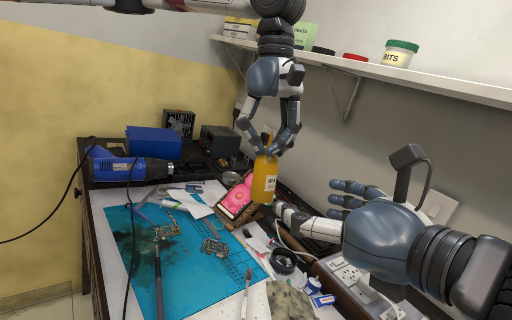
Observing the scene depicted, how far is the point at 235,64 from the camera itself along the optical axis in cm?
114.3

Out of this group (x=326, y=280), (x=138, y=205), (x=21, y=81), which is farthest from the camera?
(x=21, y=81)

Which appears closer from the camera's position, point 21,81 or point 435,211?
point 435,211

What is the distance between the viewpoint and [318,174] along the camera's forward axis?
849 millimetres

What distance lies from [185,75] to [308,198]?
2.266ft

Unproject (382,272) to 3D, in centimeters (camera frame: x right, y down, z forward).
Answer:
(11.7, 10.4, 23.4)

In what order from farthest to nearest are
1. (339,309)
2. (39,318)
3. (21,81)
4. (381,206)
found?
(39,318)
(21,81)
(339,309)
(381,206)

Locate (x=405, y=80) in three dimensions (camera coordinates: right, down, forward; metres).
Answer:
(0.260, -0.138, 0.441)

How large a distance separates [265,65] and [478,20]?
0.48 m

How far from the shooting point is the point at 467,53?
1.740ft

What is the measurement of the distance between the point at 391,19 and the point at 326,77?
22.4 centimetres

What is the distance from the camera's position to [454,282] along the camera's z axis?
18.3cm

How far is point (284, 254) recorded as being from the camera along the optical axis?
1.982ft

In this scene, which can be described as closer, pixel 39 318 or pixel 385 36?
pixel 385 36

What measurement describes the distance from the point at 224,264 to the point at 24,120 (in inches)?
31.92

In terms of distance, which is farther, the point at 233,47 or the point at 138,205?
the point at 233,47

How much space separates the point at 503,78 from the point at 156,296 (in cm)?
75.3

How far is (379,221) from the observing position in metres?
0.23

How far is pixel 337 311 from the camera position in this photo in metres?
0.50

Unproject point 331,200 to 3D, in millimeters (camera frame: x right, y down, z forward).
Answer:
(112, 60, 375)

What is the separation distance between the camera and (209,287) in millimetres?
477

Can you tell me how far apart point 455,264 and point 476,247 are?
0.02 metres

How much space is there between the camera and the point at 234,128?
1.25m
